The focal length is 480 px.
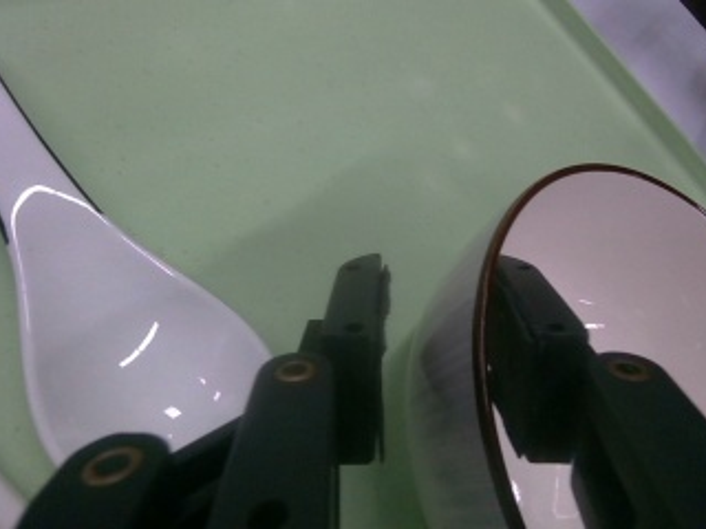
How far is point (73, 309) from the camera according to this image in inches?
4.45

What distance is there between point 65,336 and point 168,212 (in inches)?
1.63

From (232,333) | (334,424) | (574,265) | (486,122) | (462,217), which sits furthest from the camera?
(486,122)

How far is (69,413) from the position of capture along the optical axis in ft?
0.351

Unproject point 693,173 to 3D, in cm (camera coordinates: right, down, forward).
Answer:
(20.1, -5.4, 26.6)

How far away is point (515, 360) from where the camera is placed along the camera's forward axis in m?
0.074

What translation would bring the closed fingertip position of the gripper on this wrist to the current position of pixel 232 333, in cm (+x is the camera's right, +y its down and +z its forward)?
(-4.9, 1.1, 1.4)

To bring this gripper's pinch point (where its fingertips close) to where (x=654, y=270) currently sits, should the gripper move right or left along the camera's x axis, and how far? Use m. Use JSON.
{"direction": "right", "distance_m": 0.084}

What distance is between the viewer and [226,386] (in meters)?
0.114

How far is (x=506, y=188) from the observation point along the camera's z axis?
197 millimetres

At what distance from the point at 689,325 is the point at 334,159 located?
5.29 inches

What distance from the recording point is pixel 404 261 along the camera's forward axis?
0.536 ft

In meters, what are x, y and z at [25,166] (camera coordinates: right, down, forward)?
(-0.076, -0.023, 0.117)

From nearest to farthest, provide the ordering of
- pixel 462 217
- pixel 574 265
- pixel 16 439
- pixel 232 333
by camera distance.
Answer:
1. pixel 16 439
2. pixel 232 333
3. pixel 574 265
4. pixel 462 217

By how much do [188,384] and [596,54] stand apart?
0.285m

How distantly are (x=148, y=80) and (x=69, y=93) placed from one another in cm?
2.2

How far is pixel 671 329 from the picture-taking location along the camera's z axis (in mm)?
157

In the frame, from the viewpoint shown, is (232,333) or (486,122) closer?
(232,333)

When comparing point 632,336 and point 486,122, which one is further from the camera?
point 486,122

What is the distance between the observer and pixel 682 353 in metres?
0.155

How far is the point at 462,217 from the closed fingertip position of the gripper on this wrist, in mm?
77

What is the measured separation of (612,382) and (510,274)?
3.0cm

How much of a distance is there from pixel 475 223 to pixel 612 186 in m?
0.055

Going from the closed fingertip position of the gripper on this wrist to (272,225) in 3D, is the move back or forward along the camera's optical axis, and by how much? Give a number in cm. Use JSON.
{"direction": "forward", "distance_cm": 3.5}

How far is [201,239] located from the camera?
137mm

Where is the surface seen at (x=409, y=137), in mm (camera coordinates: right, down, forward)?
(22, -49, 186)

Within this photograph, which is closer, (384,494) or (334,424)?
(334,424)
